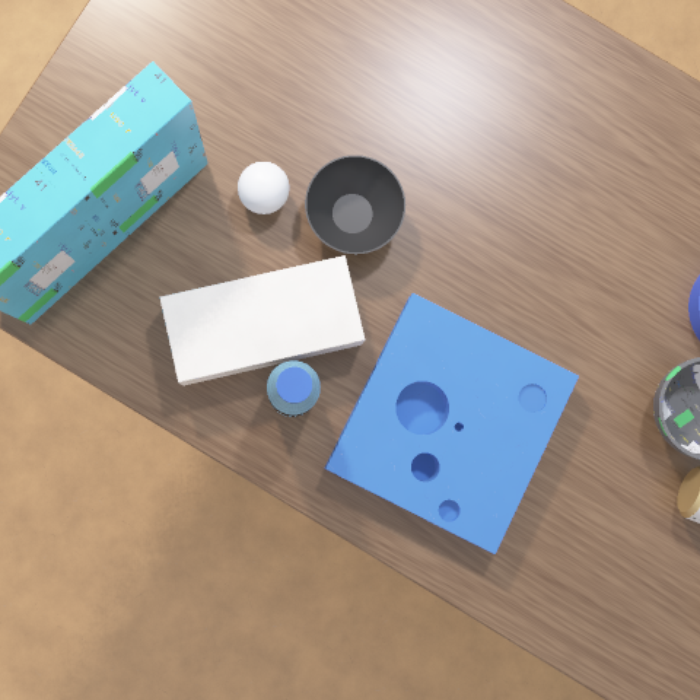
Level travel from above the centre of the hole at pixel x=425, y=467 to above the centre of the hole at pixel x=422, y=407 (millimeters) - 56 millimetres
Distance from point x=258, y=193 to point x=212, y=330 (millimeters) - 138 millimetres
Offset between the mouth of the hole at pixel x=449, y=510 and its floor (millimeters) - 10 millimetres
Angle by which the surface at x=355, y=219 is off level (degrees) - 0 deg
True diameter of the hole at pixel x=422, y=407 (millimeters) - 51 millimetres
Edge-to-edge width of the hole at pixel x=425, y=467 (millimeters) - 28 millimetres
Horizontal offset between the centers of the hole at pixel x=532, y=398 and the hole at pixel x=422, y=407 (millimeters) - 106 millimetres
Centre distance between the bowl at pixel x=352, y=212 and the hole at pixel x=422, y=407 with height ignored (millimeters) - 205 millimetres
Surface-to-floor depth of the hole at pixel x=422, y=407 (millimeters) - 26 millimetres
